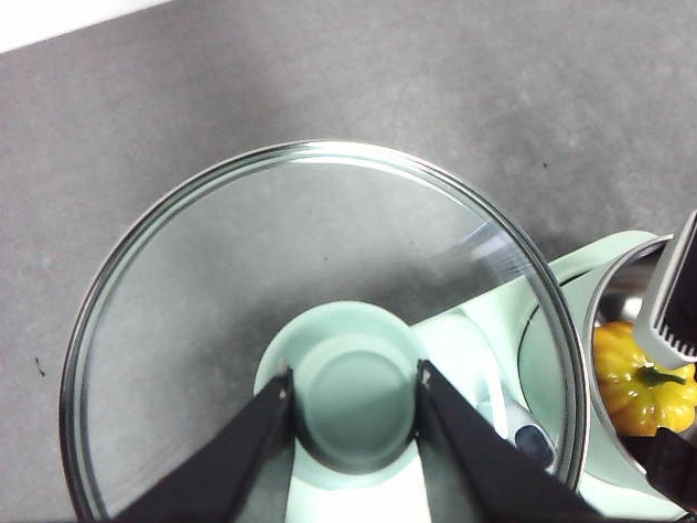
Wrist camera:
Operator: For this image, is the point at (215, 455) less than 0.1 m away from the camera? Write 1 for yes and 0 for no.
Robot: 1
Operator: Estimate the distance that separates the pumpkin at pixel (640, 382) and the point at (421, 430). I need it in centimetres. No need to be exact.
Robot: The distance is about 26 cm.
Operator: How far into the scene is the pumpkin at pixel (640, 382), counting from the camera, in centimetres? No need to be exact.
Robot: I'd say 31 cm.
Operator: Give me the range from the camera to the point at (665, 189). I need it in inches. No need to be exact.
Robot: Looks like 18 in.
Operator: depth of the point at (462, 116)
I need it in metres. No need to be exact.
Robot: Estimated at 0.47 m.
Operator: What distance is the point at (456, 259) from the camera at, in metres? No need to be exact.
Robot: Roughly 0.43 m from the viewpoint.
